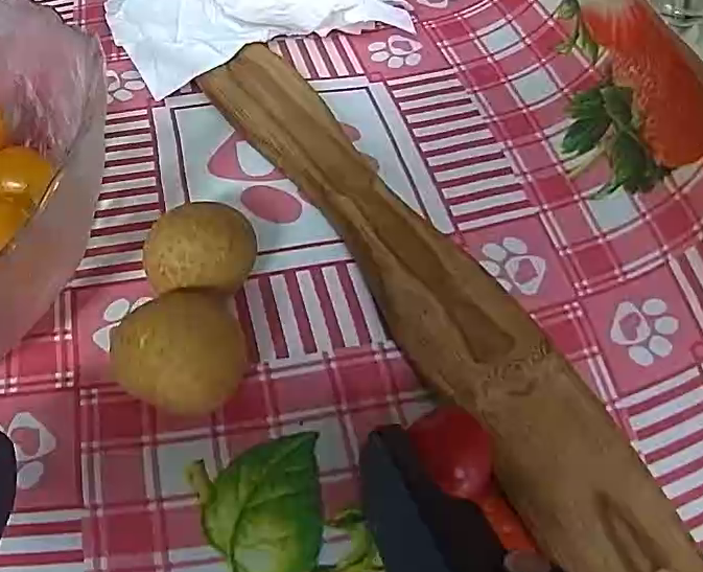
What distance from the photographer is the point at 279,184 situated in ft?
0.575

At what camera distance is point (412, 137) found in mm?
194

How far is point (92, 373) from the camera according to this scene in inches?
5.33

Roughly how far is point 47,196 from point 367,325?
0.264 ft

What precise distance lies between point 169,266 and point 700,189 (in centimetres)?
14.1

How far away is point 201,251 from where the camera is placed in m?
0.132

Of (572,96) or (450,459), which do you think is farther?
(572,96)

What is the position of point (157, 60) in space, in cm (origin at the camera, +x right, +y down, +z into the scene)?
(-5.7, -7.0, 18.3)

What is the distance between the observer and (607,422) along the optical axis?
13.7 centimetres

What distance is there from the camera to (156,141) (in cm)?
18.0

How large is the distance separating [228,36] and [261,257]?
0.270 ft

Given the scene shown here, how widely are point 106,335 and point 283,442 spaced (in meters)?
0.049

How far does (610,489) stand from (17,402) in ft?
0.436

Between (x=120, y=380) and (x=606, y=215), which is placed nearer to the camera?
(x=120, y=380)

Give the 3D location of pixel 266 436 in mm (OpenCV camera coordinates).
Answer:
(-17, 32, 134)

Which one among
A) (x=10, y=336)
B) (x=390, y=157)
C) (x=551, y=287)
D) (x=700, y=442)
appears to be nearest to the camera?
(x=10, y=336)

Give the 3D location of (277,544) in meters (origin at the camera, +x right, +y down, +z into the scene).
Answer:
(-0.013, 0.051, 0.121)

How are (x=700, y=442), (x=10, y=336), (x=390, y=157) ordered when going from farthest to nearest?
1. (x=390, y=157)
2. (x=700, y=442)
3. (x=10, y=336)

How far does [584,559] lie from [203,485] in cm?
8.2

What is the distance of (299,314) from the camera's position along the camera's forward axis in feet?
0.499

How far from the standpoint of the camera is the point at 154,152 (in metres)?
0.177

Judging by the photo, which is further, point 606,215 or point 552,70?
point 552,70

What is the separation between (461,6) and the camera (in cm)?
22.7
